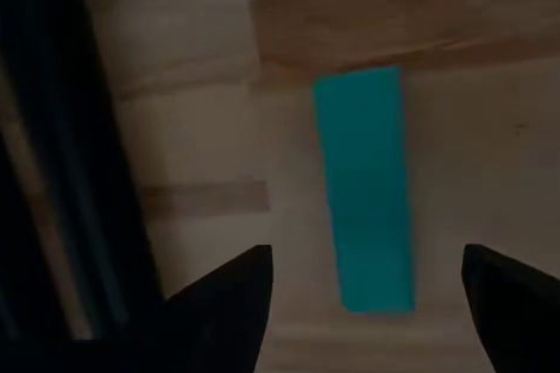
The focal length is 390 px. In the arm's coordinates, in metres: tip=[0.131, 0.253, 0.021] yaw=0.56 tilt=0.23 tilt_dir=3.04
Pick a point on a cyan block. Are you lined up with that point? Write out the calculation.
Cyan block: pixel (363, 193)
Going straight down, the gripper lands at: (374, 238)
Offset right in the picture ≈ -0.004 m
Offset up in the picture ≈ 0.016 m
Picture right, in the arm's axes = (cos(yaw), sin(yaw)) = (cos(0.56), sin(0.56)) = (0.847, 0.531)
Picture up, in the arm's axes = (-sin(yaw), cos(yaw)) = (-0.531, 0.847)
Move = offset right · picture right + offset up · picture up = -0.004 · (0.847, 0.531) + 0.016 · (-0.531, 0.847) = (-0.012, 0.011) m
Goal = tip + move = (0.131, 0.253) + (-0.012, 0.011) = (0.119, 0.264) m
Distance to move = √((-0.012)² + 0.011²) = 0.016 m
Lined up (within 0.02 m)? 0.016 < 0.02, so yes
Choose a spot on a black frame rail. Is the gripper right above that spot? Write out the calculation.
Black frame rail: pixel (56, 157)
Going straight down, the gripper lands at: (374, 238)
Offset right in the picture ≈ -0.119 m
Offset up in the picture ≈ 0.026 m
Picture right, in the arm's axes = (cos(yaw), sin(yaw)) = (cos(0.56), sin(0.56)) = (0.847, 0.531)
Picture up, in the arm's axes = (-sin(yaw), cos(yaw)) = (-0.531, 0.847)
Move = offset right · picture right + offset up · picture up = -0.119 · (0.847, 0.531) + 0.026 · (-0.531, 0.847) = (-0.115, -0.041) m
Goal = tip + move = (0.131, 0.253) + (-0.115, -0.041) = (0.016, 0.212) m
Distance to move = √((-0.115)² + (-0.041)²) = 0.122 m
Lined up (within 0.02 m)? 0.122 ≥ 0.02, so no
